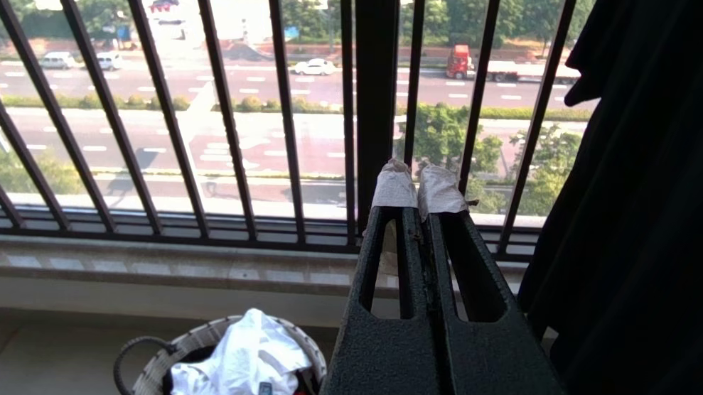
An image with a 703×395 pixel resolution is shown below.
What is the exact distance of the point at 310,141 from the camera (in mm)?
1046

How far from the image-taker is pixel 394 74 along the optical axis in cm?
90.6

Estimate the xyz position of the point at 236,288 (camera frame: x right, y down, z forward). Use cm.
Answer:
(-29.1, 23.3, 120.2)

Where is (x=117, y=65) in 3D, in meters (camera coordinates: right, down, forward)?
(-0.465, -0.263, 0.950)

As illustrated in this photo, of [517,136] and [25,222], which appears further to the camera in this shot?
[25,222]

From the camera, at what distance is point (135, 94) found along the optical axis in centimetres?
99.5

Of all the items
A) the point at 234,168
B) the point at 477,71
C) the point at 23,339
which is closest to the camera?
the point at 477,71

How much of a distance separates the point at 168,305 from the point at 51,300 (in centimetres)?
33.1

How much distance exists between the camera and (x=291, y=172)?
1.051 meters

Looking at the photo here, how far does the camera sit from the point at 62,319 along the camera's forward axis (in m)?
1.394

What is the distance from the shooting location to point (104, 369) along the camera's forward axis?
1.302 meters

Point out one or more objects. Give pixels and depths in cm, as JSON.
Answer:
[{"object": "basket", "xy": [147, 387], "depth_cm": 94.3}]

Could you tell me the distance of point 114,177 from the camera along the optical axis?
1.172 meters

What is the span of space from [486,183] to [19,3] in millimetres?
995

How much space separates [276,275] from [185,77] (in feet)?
1.698

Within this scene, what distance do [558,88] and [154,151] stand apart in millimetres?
889

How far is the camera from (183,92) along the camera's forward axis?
979 mm

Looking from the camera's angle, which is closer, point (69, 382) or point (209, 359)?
point (209, 359)
